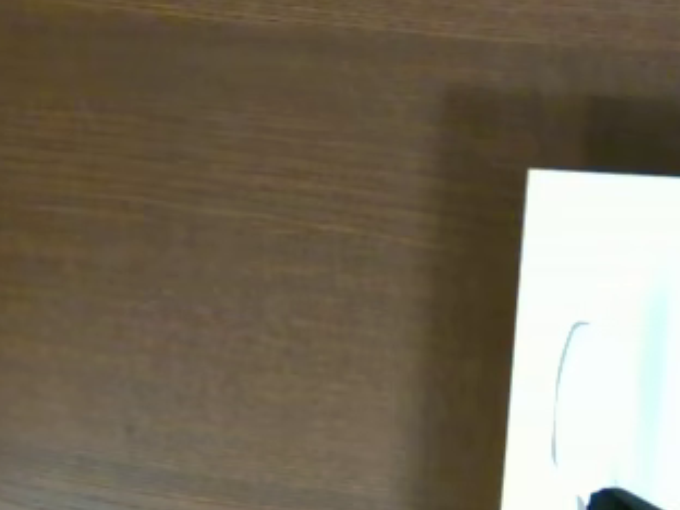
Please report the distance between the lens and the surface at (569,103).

36.0 cm

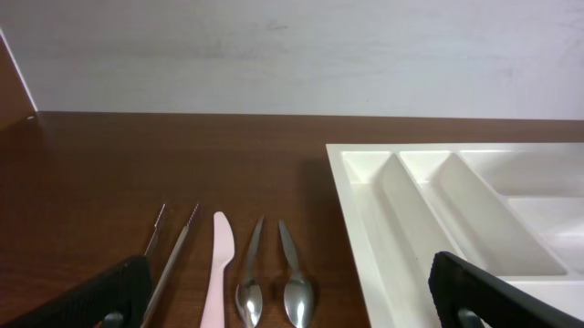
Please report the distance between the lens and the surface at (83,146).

49.9 cm

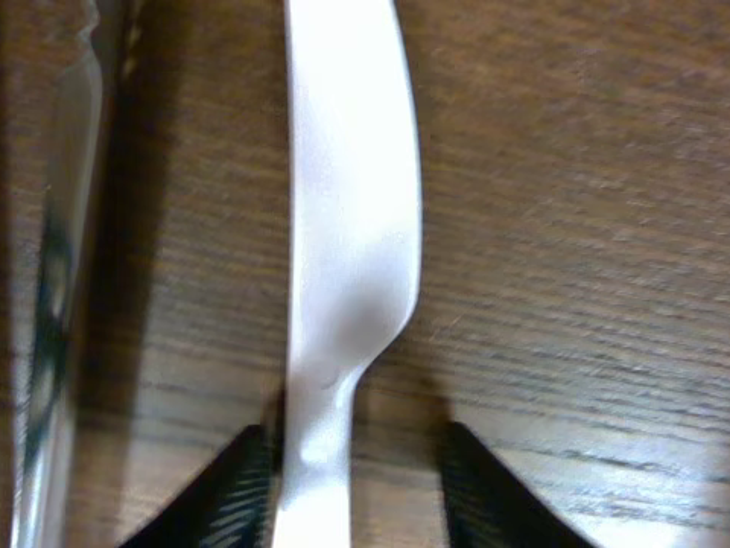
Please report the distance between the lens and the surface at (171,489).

10.2 cm

